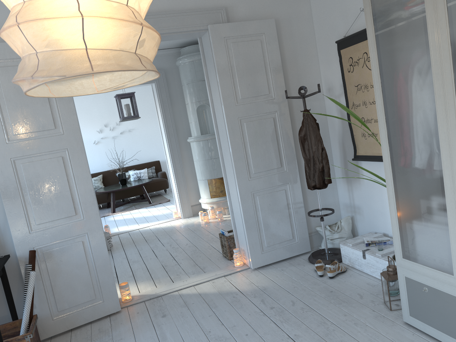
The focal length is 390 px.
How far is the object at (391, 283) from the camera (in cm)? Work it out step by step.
Edges: (388, 256), (394, 310)
True size ≈ 37.7 cm
Apparent size = √((394 − 388)² + (310 − 256)²) = 54 px
Distance from the camera = focal length × true size ÷ apparent size = 390 × 37.7 ÷ 54 = 272.3 cm
